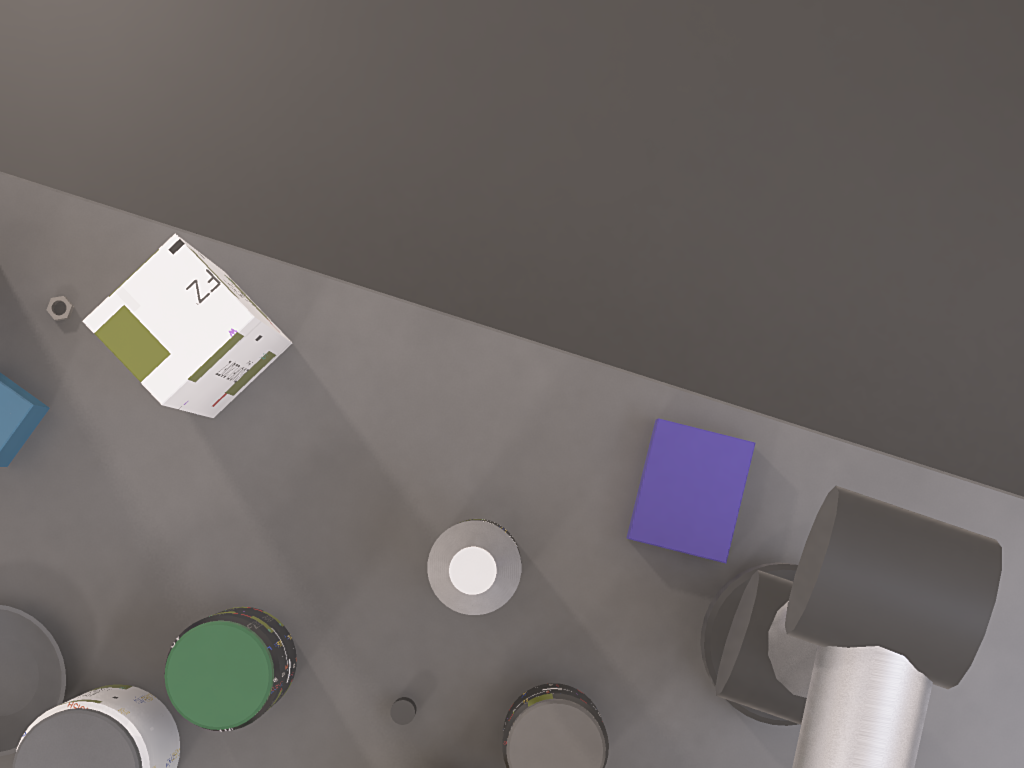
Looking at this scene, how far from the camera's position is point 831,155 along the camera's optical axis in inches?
90.73

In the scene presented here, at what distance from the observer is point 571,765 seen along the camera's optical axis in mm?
1361

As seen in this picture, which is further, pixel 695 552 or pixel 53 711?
pixel 695 552

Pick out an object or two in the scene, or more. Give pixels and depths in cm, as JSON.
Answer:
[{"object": "nut", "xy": [54, 303], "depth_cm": 147.5}, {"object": "box", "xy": [187, 330], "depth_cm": 126.1}]

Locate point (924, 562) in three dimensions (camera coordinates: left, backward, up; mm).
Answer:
(-220, -1089, -95)

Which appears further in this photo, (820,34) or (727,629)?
(820,34)

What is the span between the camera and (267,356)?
1.44 meters

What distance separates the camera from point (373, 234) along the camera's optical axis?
7.547ft

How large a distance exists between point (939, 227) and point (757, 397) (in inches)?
11.07

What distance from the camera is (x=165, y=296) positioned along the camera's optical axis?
4.141 feet

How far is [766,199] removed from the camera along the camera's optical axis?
7.553ft

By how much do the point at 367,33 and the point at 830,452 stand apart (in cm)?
102.9

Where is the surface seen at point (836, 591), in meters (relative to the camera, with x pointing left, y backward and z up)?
(-0.172, -1.086, -0.110)

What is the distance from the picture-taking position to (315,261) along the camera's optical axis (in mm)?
2299

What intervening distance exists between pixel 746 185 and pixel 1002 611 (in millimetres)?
925

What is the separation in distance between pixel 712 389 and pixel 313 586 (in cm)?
91.1

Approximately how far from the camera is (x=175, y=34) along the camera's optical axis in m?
2.31
